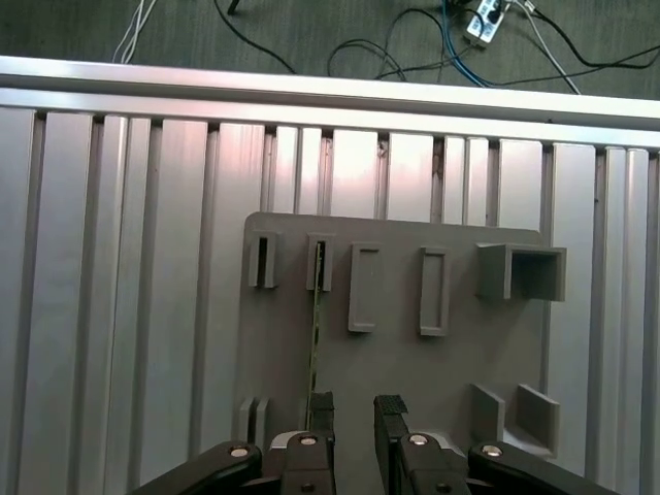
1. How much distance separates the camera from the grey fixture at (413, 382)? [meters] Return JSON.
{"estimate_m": 0.275}
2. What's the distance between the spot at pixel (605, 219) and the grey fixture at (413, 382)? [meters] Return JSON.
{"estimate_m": 0.183}
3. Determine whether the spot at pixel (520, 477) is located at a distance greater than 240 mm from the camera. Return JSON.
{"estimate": false}
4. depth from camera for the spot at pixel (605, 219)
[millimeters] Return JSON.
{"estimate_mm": 292}
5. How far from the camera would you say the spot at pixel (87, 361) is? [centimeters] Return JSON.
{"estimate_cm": 27.5}
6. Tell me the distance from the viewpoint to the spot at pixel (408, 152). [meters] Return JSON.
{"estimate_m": 0.288}
